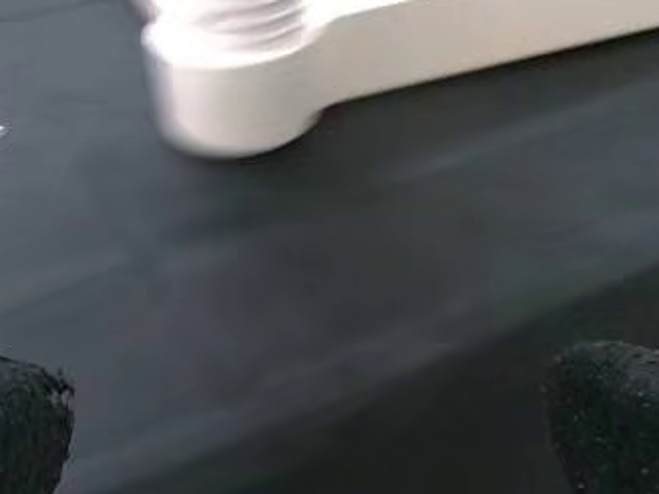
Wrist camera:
the spot at (286, 217) depth estimate (inches):
9.1
range to the spot at (191, 350) (inches):
7.8
measured depth of the spot at (541, 227) (inches):
9.2
